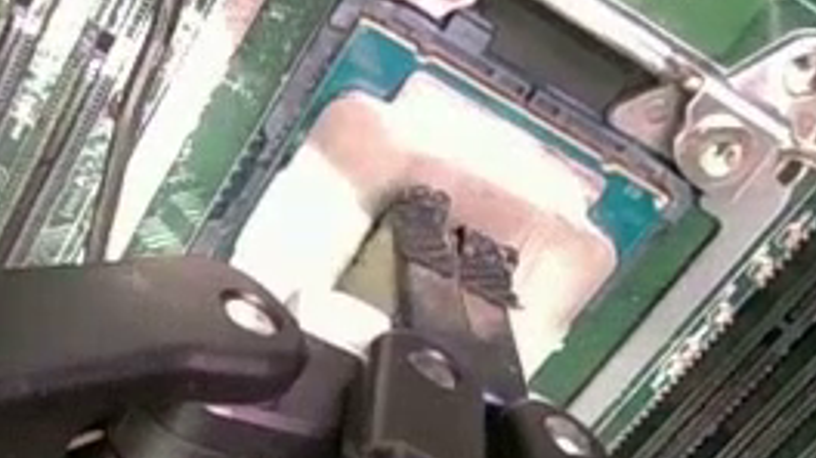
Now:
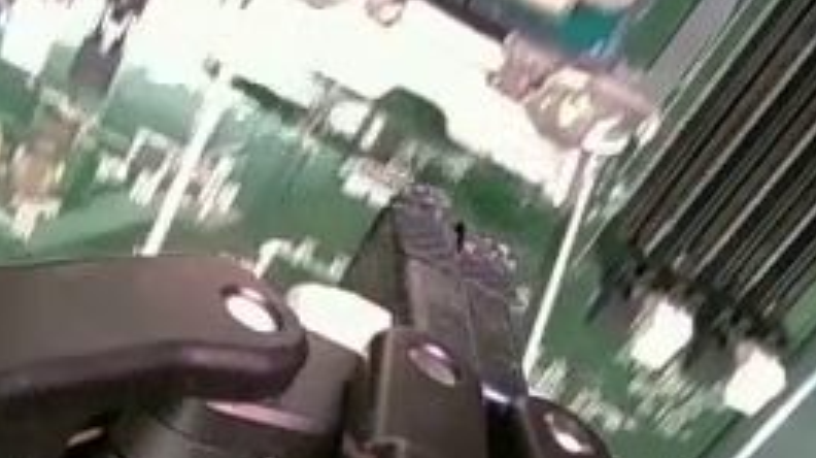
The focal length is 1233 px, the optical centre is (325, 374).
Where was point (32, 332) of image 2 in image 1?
on the gripper
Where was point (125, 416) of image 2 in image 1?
on the gripper
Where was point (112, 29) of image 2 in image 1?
out of view
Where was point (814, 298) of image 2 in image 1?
out of view
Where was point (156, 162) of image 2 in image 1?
out of view
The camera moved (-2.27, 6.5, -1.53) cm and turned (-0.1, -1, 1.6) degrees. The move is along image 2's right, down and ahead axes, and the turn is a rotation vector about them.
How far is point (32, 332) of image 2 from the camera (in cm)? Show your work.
Match in image 1: it moves with the camera, so can't triangulate
Depth by eye ≈ 9.5 cm
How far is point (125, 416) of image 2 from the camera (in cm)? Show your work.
Match in image 1: it moves with the camera, so can't triangulate
Depth by eye ≈ 10.5 cm
